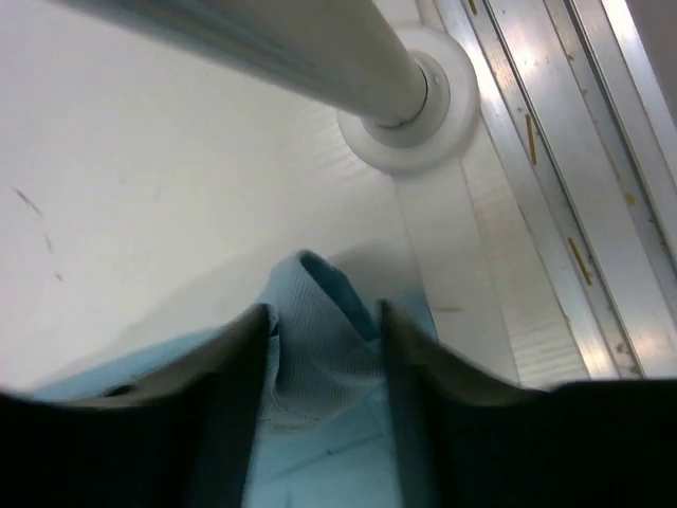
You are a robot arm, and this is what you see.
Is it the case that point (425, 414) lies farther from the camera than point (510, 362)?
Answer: No
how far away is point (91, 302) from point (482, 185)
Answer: 0.238 m
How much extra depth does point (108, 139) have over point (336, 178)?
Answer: 0.033 m
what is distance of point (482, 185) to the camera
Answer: 0.170 m
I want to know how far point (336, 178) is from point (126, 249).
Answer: 0.135 m
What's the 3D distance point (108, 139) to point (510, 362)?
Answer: 0.240 m
